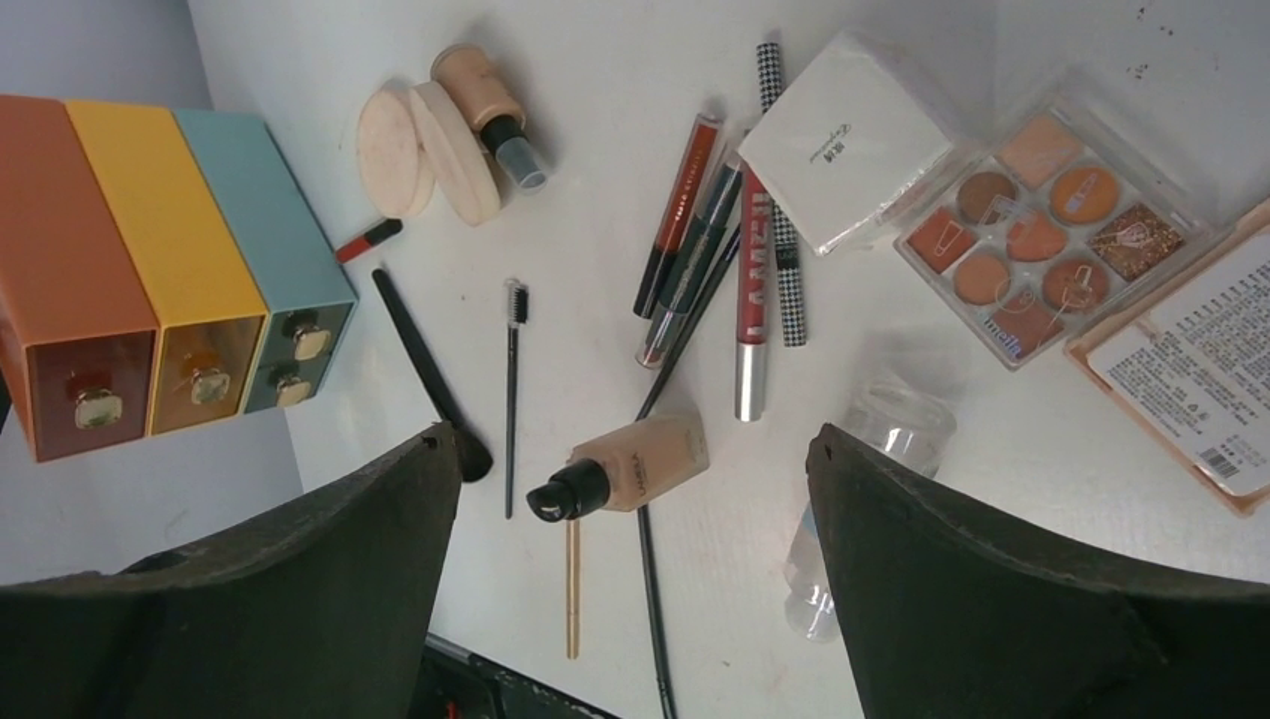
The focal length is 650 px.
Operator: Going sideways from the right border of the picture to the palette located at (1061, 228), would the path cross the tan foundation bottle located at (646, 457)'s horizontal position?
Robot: No
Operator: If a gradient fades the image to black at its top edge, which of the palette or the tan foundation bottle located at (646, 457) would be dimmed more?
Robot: The palette
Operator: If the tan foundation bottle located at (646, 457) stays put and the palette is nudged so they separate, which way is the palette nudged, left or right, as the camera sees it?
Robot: Right
